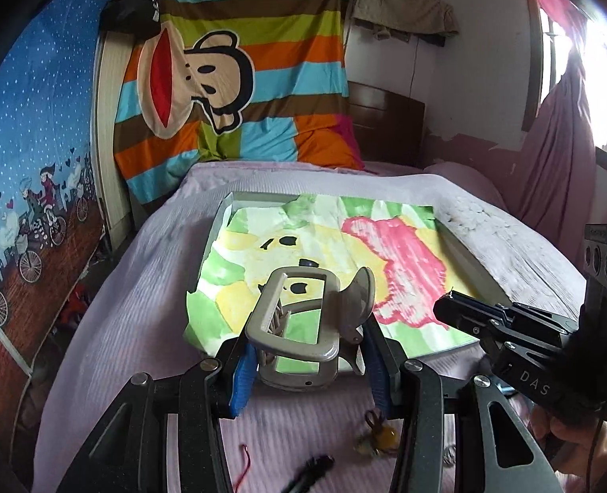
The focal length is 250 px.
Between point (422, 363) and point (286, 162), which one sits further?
point (286, 162)

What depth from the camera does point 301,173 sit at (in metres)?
0.46

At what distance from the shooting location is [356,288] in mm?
98

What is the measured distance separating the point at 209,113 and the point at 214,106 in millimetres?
65

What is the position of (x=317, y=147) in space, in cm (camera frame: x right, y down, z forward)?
(6.8, -48.3, 112.6)

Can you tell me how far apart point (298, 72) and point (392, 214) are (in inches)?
46.18

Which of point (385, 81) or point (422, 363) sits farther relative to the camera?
point (385, 81)

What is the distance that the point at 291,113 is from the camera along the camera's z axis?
1.14m

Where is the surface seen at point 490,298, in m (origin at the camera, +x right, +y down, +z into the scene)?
(0.254, 0.069, 0.255)

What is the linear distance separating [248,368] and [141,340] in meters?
0.12

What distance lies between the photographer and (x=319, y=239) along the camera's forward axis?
1.018 ft

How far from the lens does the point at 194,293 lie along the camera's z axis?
16.1cm

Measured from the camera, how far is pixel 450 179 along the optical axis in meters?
1.00

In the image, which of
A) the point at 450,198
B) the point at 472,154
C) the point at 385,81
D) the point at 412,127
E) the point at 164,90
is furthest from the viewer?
the point at 412,127

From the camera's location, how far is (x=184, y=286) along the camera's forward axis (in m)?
0.20

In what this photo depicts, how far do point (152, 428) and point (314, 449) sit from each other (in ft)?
0.37

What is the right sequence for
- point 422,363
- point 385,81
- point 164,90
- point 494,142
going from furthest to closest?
point 385,81 → point 494,142 → point 164,90 → point 422,363

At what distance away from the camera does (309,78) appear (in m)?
1.12

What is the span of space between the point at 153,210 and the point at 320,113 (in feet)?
3.31

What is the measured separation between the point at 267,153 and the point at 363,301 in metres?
1.08

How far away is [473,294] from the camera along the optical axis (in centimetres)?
27.2

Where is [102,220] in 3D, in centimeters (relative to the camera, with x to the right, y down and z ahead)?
(-92.3, -12.8, 83.3)

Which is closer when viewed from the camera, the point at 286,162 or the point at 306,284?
the point at 306,284
